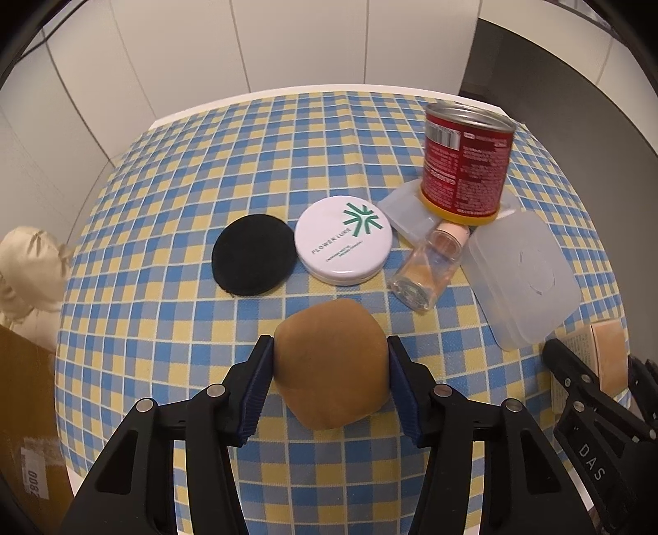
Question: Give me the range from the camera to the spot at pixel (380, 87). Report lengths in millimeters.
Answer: 258 mm

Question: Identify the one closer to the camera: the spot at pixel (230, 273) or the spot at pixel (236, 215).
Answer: The spot at pixel (230, 273)

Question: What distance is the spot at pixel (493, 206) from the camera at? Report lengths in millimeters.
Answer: 123 mm

